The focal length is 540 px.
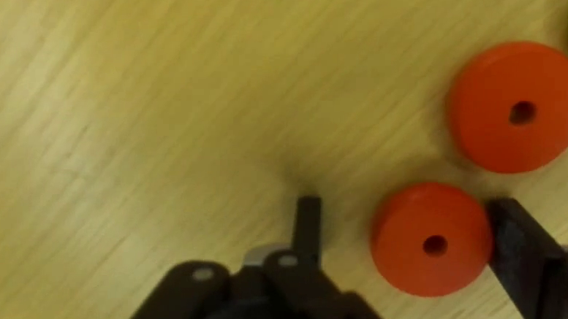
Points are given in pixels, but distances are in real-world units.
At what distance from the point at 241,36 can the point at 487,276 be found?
0.362 feet

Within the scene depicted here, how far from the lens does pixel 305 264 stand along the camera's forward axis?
0.400 ft

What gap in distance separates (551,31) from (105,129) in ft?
0.419

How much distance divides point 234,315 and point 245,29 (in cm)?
7.5

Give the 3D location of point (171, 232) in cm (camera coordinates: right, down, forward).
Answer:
(-3.5, 2.3, 16.9)

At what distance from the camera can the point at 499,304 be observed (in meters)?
0.178

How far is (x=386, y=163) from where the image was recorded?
0.522 feet

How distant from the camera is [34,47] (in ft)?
0.483

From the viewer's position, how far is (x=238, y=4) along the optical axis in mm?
142

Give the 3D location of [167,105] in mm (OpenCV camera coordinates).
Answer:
(-33, -15, 153)

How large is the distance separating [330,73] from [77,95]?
0.071 metres

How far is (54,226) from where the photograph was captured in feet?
0.553

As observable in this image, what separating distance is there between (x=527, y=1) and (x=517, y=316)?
105 millimetres

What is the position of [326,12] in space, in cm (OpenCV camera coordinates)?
(1.1, -3.9, 14.2)

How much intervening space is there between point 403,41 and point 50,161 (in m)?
0.107

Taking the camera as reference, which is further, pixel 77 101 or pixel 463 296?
pixel 463 296

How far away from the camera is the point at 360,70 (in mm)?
148

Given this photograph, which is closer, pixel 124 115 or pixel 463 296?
pixel 124 115

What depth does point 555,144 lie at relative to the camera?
0.477ft

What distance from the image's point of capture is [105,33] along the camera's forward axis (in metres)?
0.145

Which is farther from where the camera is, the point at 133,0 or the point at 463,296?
the point at 463,296
